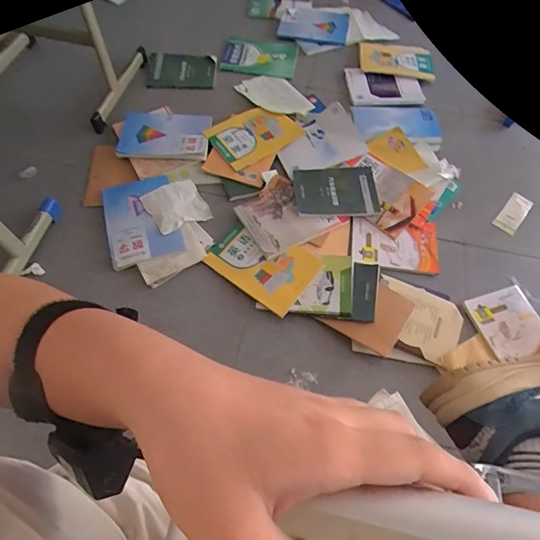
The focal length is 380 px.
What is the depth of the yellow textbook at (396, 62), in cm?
150.1
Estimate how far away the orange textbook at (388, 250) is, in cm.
111.7
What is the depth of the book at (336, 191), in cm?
119.1
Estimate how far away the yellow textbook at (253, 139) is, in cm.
130.5
